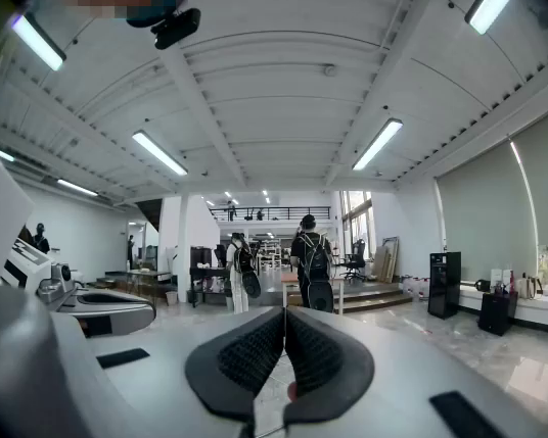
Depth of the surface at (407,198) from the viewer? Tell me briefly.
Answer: The depth of the surface at (407,198) is 9.9 ft.
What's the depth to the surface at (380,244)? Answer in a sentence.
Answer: The z-distance from the camera to the surface at (380,244) is 13.2 ft.
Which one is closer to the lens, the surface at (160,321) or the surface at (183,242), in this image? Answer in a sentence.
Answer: For the surface at (160,321) versus the surface at (183,242), closer to the camera is the surface at (160,321).
